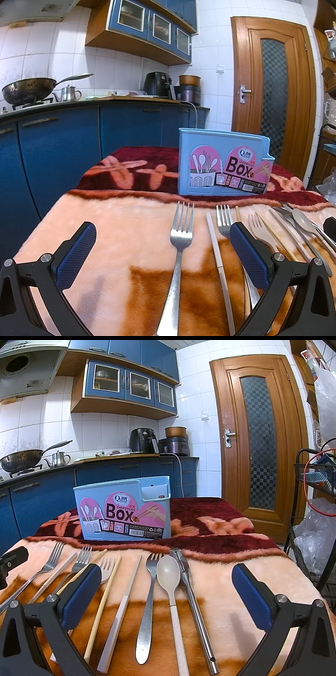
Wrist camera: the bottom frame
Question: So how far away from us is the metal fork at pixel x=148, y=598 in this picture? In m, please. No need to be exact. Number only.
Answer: 0.15

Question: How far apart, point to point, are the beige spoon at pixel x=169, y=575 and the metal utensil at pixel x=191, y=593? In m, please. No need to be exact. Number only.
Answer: 0.04

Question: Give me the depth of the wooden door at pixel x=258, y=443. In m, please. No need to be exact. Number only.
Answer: 1.15

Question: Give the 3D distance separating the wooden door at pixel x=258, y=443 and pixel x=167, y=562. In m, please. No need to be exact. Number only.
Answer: 1.40

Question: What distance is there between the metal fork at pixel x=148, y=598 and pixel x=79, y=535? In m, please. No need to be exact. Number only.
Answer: 0.28

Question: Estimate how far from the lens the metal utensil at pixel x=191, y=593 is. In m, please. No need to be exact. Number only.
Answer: 0.14

